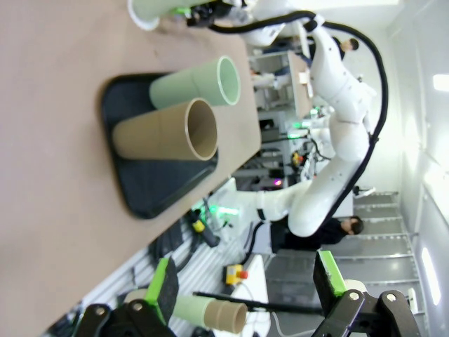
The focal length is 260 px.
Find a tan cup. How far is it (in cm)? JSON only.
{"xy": [177, 133], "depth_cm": 31.6}
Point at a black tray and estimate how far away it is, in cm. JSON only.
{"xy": [153, 185], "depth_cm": 48.0}
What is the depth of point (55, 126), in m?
0.30
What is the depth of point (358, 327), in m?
0.08
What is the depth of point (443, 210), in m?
2.58
